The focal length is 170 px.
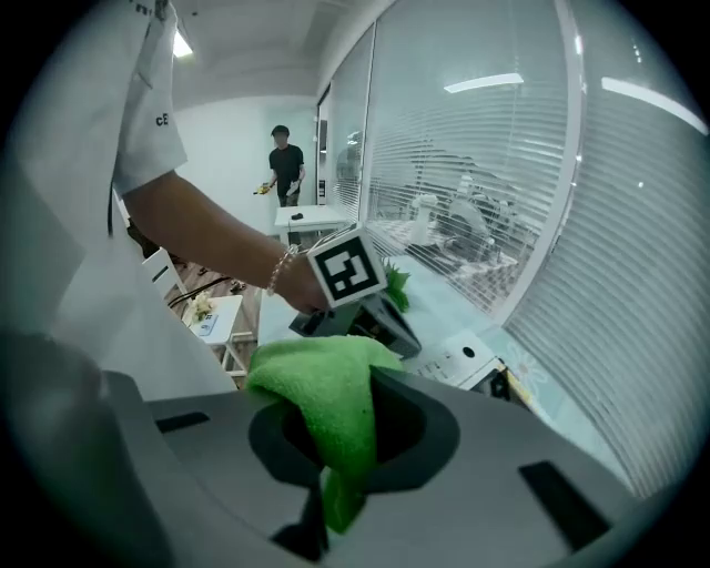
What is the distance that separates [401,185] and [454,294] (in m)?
0.579

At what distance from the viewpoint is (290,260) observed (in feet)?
0.601

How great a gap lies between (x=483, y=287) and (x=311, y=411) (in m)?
0.572

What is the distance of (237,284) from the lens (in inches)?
65.14

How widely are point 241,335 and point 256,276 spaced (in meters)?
1.301

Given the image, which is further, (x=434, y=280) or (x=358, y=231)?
(x=434, y=280)

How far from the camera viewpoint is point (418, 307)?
0.446 m

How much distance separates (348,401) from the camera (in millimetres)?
65

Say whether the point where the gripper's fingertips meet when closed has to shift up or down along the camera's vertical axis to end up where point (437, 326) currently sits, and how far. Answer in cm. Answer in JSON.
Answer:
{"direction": "down", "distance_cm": 5.3}

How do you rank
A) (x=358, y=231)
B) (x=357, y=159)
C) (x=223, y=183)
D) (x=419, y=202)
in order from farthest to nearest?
(x=223, y=183)
(x=357, y=159)
(x=419, y=202)
(x=358, y=231)

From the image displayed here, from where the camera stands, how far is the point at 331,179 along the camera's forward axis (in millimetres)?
1700

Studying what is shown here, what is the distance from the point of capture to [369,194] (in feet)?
3.403

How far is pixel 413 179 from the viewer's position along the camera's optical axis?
657 millimetres

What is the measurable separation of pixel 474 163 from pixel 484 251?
10.81 inches

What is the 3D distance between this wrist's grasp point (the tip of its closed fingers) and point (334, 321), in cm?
7.7

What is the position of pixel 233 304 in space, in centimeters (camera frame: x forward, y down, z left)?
(90.5, 12.7, 77.9)

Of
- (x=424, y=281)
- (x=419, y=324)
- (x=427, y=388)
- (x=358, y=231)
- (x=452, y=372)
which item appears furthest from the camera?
(x=424, y=281)

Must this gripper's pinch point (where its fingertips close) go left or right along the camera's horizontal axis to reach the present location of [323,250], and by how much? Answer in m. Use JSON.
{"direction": "left", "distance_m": 0.027}

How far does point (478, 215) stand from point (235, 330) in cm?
168.3

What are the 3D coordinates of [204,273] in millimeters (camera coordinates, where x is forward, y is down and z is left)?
(1880, -153, 2167)

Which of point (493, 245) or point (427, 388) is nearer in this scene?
point (427, 388)

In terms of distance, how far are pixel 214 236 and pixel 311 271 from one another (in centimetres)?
11.8

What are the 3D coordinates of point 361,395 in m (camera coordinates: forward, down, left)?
(0.071, 0.053, -0.001)

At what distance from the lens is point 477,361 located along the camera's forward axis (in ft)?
0.713

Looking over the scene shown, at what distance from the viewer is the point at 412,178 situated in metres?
0.659

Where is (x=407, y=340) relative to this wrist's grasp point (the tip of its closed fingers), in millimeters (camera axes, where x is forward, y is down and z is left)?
(98, 19, -70)

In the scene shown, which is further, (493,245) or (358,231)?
(493,245)
